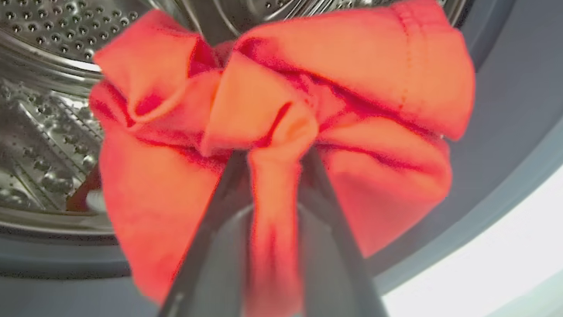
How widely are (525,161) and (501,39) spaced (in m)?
0.07

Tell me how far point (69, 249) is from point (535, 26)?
26.9 centimetres

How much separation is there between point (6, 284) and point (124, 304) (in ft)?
0.19

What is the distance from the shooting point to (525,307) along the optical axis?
0.27 m

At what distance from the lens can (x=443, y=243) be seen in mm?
214

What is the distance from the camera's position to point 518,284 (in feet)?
0.86

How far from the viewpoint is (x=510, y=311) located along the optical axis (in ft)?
0.89

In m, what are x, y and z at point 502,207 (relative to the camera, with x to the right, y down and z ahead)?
(0.111, 0.025, 0.195)

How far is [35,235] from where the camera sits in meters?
0.21

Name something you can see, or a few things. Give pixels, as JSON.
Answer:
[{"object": "clothes", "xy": [285, 121]}]

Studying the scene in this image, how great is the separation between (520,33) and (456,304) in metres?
0.19

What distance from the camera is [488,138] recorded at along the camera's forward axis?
0.21 meters

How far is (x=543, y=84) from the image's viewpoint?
0.586ft

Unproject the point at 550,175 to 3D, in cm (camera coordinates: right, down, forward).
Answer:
(12.6, 0.8, 17.9)

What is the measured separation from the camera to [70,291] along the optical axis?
0.652 feet
